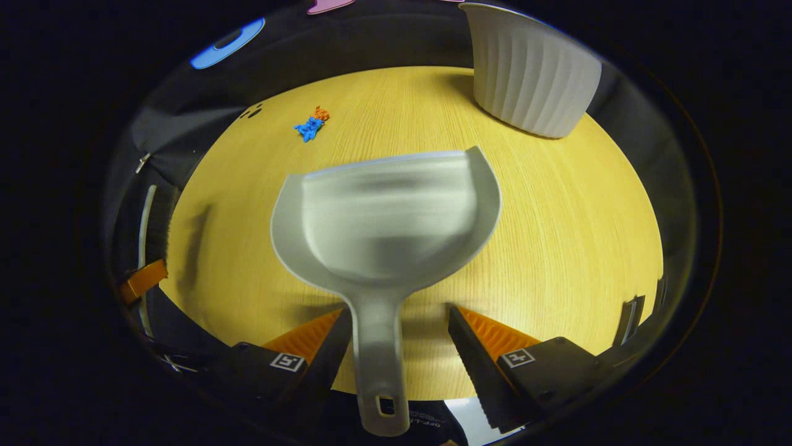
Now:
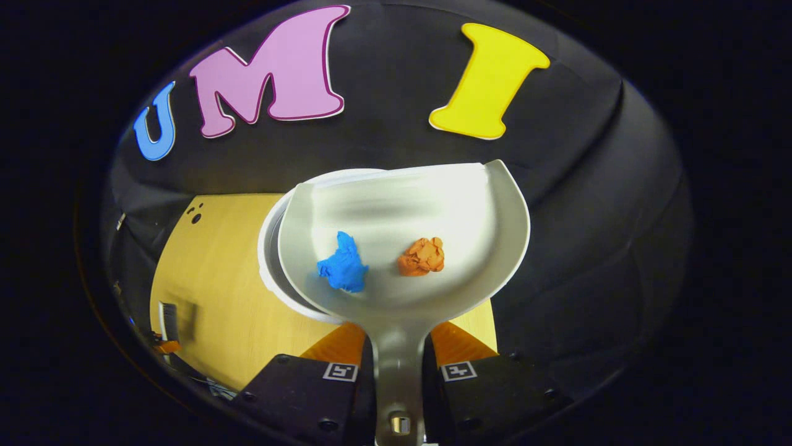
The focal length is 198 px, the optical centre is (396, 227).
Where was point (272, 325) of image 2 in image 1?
hidden
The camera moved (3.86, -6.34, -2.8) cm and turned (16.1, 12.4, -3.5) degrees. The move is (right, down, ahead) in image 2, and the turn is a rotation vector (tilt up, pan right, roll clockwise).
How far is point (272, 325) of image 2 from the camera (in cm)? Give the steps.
Same point in image 1: hidden, so can't triangulate
Estimated depth: about 22.3 cm
